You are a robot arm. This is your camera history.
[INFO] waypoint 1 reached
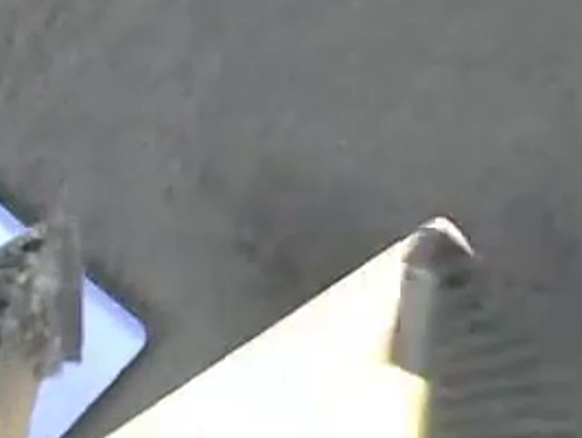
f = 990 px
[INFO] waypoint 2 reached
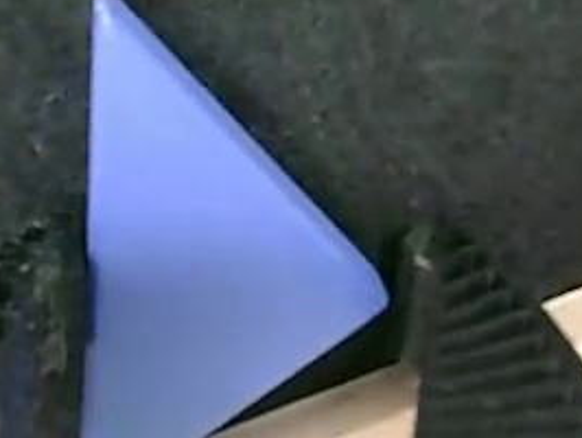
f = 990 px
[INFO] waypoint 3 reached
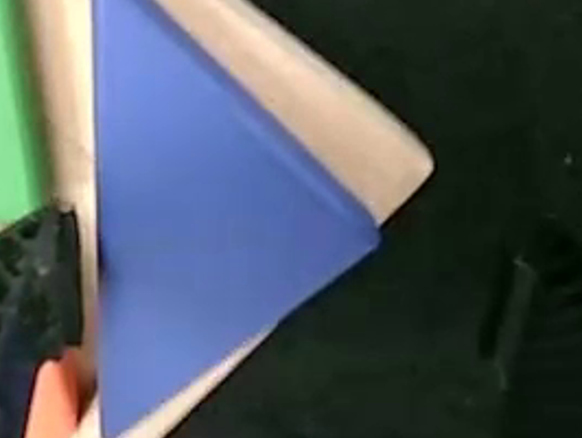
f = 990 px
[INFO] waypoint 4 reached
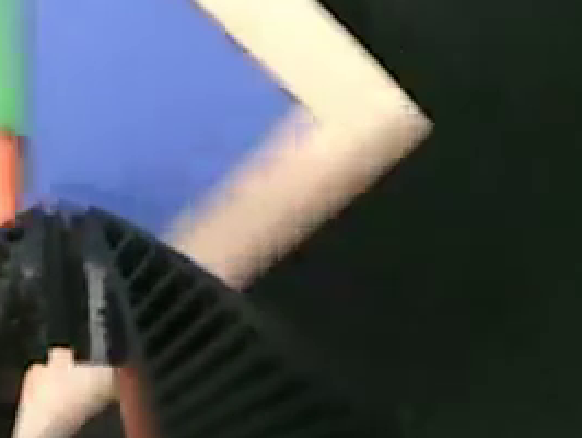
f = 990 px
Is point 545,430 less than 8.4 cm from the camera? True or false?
False
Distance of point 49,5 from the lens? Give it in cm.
12.0 cm
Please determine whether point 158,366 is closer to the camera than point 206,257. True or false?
True
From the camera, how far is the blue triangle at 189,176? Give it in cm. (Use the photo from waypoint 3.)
12.6 cm
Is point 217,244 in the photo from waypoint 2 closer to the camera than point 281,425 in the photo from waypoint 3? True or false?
True
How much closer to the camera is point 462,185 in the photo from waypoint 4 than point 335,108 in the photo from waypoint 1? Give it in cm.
3.2 cm
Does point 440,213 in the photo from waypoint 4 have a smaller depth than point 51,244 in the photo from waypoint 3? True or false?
False
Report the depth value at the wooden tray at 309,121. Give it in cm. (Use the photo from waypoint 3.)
12.8 cm
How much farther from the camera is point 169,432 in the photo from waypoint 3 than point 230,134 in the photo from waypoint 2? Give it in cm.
4.4 cm
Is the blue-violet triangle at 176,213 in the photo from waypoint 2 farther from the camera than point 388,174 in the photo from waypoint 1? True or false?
False
